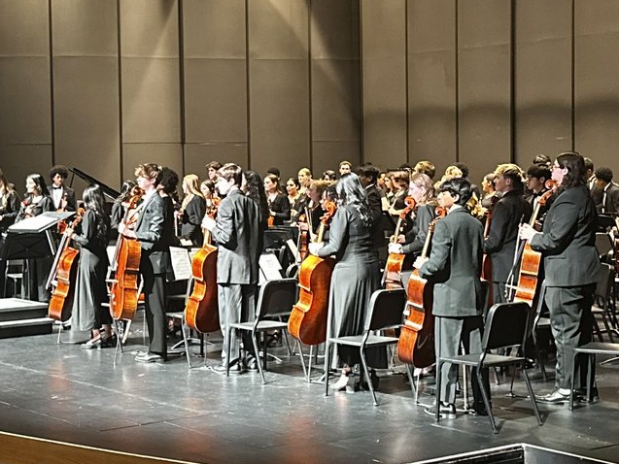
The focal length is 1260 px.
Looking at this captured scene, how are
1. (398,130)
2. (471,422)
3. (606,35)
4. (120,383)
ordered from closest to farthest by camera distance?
(471,422)
(120,383)
(606,35)
(398,130)

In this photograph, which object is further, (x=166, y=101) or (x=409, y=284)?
(x=166, y=101)

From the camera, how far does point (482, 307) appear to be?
7778 mm

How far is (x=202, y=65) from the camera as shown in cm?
1813

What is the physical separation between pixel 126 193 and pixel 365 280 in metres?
3.25

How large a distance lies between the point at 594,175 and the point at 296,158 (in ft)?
22.8

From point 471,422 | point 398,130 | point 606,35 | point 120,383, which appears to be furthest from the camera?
point 398,130

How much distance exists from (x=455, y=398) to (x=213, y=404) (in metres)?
1.44

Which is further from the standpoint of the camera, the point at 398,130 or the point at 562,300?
the point at 398,130

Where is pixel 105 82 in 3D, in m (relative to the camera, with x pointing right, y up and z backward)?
(-2.83, 2.09, -17.38)

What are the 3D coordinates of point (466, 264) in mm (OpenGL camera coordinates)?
(916, -189, -7485)

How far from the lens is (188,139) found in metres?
18.0

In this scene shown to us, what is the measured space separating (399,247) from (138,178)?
2.18 m

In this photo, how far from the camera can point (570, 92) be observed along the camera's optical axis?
15.9 m

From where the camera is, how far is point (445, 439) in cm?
655

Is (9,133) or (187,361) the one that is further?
(9,133)

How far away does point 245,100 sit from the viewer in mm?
18469

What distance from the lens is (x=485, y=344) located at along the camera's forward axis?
7.01 metres

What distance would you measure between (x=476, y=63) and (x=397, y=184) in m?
5.44

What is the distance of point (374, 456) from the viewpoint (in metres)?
6.16

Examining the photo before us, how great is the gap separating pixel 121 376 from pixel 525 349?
9.00ft

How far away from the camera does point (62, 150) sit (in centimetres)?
1704

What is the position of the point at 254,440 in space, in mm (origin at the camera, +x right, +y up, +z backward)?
(-286, -1072, -6517)
